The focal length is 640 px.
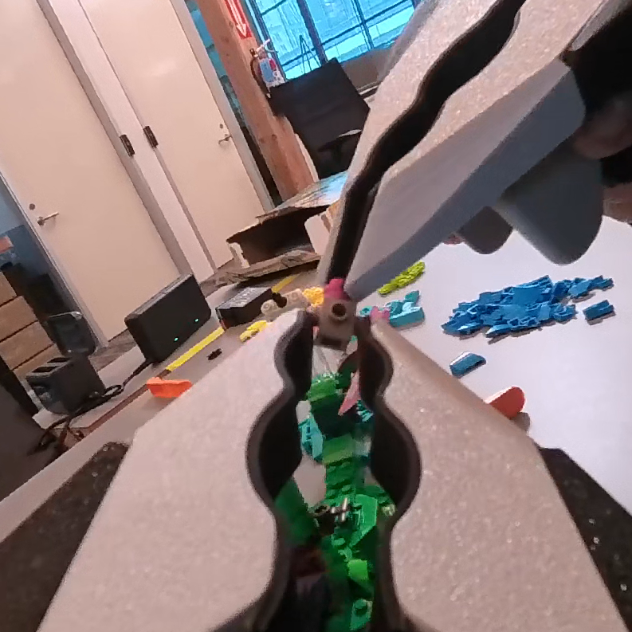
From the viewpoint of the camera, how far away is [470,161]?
0.464 ft

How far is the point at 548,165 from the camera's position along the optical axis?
6.26 inches

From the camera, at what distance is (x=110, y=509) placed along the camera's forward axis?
82 millimetres

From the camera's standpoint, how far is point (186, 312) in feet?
2.497

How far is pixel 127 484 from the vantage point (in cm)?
8.6

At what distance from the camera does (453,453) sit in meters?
0.091

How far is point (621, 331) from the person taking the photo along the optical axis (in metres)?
0.357
